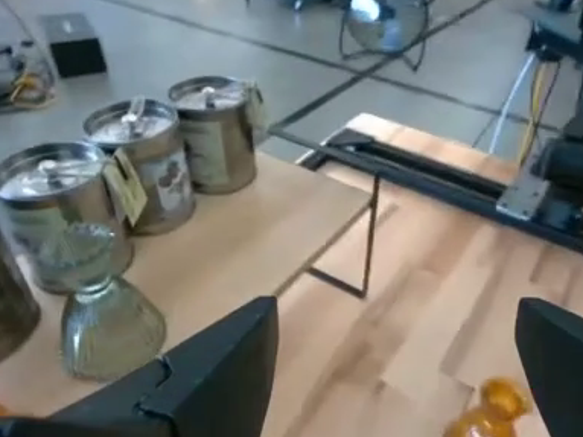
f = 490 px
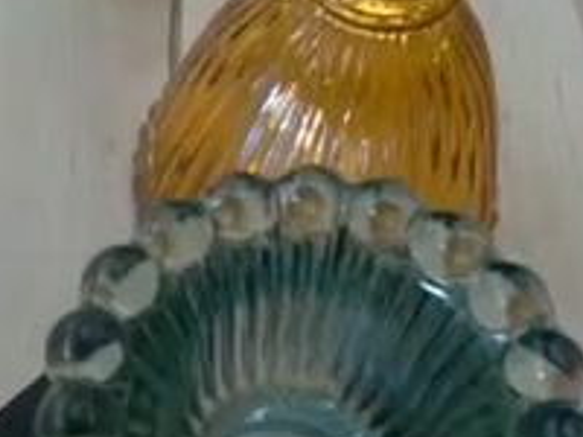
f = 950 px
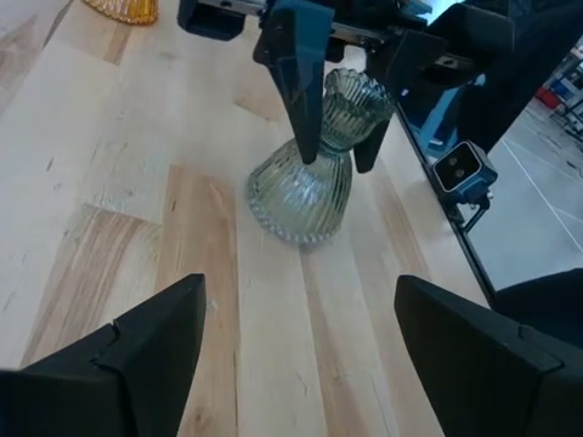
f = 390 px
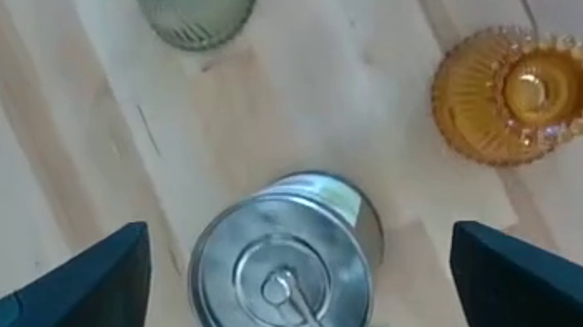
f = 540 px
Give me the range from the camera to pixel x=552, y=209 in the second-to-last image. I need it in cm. 316.8
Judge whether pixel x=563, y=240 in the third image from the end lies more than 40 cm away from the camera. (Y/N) N.
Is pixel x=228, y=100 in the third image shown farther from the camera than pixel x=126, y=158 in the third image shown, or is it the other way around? pixel x=228, y=100 in the third image shown
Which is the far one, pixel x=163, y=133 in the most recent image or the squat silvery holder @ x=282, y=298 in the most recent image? pixel x=163, y=133 in the most recent image
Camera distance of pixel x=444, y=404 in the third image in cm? 8.5
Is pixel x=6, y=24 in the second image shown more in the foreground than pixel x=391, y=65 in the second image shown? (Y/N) N.
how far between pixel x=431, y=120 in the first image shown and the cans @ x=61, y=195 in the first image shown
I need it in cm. 264.1
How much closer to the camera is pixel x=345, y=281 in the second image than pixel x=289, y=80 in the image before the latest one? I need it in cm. 13.4
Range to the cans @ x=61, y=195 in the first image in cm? 34.8
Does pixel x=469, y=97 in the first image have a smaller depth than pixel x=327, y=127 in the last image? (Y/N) N.
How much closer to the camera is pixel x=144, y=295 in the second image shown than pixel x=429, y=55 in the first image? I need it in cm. 341.2
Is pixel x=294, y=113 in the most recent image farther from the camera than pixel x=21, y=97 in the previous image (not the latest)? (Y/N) Y.
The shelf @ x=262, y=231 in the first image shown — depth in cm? 44.9
